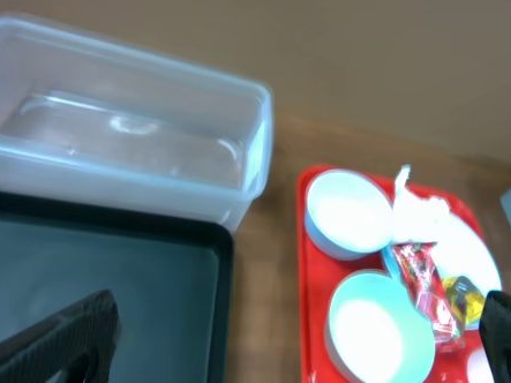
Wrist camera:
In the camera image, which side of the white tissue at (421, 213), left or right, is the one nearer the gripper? left
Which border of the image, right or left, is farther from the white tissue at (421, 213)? left
